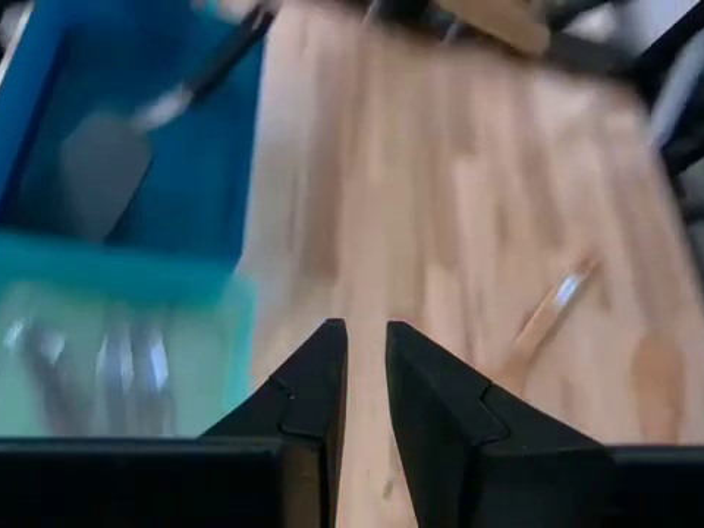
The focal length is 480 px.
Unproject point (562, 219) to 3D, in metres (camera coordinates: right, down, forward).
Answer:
(0.241, -0.051, 0.557)

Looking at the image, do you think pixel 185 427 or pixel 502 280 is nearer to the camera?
pixel 185 427

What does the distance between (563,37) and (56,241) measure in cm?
70.0

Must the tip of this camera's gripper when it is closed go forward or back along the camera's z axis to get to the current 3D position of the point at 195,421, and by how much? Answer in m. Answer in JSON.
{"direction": "forward", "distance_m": 0.227}

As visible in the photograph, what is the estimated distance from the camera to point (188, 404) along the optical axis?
0.34 m

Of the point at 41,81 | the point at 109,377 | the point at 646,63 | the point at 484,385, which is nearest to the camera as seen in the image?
the point at 484,385

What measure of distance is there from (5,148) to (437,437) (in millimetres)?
389

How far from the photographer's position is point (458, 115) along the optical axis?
1.884 ft

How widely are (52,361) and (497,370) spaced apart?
36.1 centimetres

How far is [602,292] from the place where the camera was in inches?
20.82

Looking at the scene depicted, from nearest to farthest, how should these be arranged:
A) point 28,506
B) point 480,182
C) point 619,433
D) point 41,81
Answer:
point 28,506
point 41,81
point 619,433
point 480,182

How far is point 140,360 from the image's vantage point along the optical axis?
339mm

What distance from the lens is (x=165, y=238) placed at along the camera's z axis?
38.8cm

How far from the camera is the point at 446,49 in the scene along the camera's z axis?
2.038 ft

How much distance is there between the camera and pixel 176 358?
13.78 inches

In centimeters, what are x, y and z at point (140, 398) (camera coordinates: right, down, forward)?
(-15.1, 9.6, 32.8)

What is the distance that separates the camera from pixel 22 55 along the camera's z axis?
1.141 feet

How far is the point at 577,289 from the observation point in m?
0.52

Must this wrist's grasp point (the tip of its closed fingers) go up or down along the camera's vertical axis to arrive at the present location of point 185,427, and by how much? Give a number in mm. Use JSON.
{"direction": "down", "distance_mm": 97}

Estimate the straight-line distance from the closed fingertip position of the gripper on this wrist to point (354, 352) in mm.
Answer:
298

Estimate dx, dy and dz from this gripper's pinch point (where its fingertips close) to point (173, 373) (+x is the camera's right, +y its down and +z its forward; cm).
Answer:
(-13.6, 6.1, 23.5)

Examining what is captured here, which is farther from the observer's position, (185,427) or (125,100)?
(125,100)

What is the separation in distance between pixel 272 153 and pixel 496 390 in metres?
0.42

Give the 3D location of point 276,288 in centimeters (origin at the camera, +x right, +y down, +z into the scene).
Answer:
(-6.5, 2.1, 40.3)

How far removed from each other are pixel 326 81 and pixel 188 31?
0.15 metres

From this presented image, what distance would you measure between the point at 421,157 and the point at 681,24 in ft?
1.40
